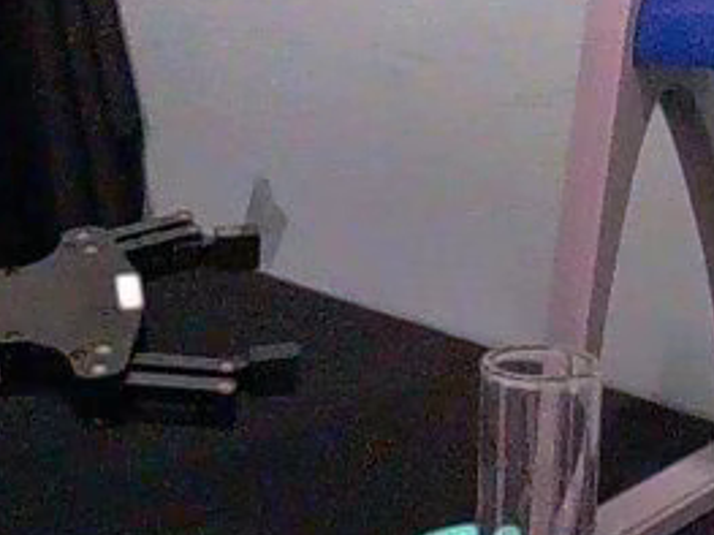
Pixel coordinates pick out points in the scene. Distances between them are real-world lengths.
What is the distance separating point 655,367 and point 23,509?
33.7cm

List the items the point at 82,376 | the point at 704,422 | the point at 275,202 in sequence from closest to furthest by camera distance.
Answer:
the point at 82,376 → the point at 704,422 → the point at 275,202

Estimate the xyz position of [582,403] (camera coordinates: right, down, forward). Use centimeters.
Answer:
(2.9, 1.8, 13.7)

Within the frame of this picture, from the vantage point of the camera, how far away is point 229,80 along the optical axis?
2.906 ft

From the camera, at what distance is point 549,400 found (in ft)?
0.45

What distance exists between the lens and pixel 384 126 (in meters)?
0.74

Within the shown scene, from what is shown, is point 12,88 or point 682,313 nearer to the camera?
point 682,313

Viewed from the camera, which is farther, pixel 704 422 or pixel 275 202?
pixel 275 202

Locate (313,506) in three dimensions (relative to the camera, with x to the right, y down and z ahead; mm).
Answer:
(-19, 112, 508)

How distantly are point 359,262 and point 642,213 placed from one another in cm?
28.2

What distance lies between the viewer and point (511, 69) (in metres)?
0.62

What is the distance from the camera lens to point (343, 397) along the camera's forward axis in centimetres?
63.6

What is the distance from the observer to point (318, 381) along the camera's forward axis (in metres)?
0.66

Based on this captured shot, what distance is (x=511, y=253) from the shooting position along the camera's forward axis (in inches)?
26.07

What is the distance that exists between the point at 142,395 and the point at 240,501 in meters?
0.16

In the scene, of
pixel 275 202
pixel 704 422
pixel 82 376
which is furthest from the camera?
pixel 275 202

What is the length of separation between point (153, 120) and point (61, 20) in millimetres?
118

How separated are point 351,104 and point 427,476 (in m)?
0.32

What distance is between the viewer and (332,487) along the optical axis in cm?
52.8

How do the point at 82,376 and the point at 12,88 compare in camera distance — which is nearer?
the point at 82,376

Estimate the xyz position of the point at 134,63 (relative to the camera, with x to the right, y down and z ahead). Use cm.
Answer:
(-20.2, -18.8, 101.3)

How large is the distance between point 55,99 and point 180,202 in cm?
14.3

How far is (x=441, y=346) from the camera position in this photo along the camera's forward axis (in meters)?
0.70
